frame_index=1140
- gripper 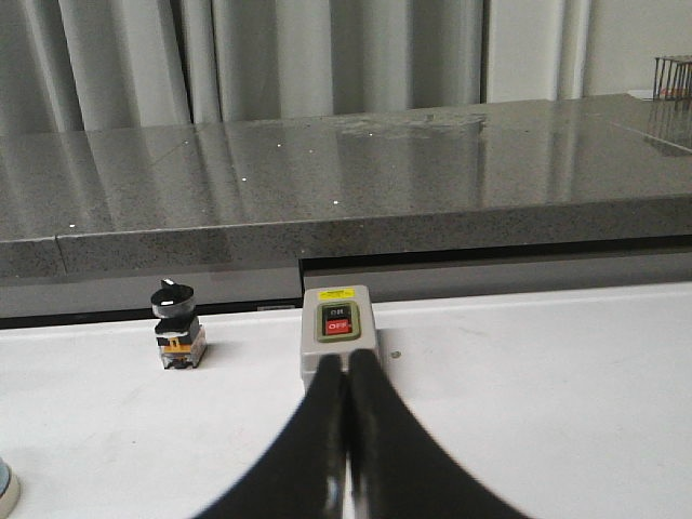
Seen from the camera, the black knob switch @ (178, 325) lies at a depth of 0.441 m.
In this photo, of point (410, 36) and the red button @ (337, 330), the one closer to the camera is the red button @ (337, 330).
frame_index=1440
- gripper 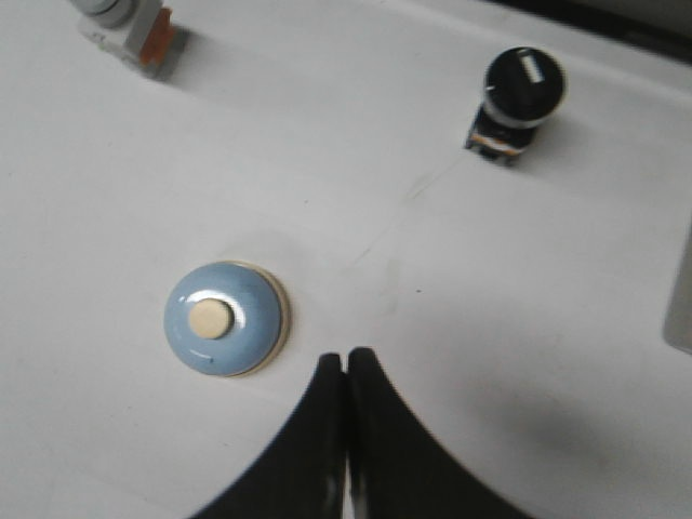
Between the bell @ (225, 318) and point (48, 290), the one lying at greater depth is point (48, 290).
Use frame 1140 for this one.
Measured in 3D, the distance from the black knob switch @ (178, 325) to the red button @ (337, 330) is 0.138 m.
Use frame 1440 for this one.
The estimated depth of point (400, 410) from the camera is 0.087 m.
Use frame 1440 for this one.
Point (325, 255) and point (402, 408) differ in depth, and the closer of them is point (402, 408).
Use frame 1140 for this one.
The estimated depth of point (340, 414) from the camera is 0.086 m.
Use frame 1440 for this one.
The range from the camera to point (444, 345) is 0.286 m.
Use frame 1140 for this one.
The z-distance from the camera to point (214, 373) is 0.449 m.
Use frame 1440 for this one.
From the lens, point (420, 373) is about 0.285 m away.
